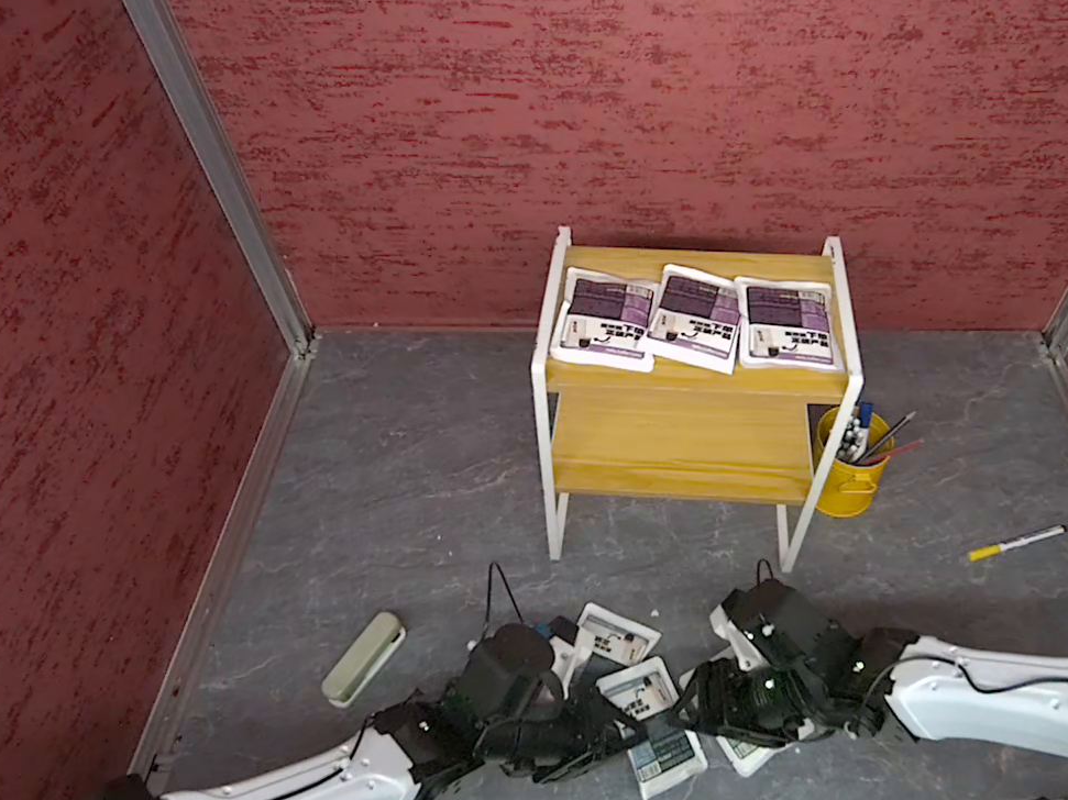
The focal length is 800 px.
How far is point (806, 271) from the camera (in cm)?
82.2
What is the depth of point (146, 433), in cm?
89.1
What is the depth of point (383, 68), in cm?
93.8
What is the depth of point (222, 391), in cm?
105.7
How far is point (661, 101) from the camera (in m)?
0.970
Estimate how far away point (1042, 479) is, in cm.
107.2
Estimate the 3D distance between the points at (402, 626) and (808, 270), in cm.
60.3
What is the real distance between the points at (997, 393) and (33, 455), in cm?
116.7
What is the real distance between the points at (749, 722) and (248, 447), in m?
0.814
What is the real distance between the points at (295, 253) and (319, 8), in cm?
38.0
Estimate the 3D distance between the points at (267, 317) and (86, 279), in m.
0.410
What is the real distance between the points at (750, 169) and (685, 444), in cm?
39.4
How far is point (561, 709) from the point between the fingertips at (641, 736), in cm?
11.2
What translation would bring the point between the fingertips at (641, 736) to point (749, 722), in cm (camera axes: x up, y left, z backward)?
3.7, -10.2, 5.8
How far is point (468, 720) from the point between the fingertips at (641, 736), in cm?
21.8
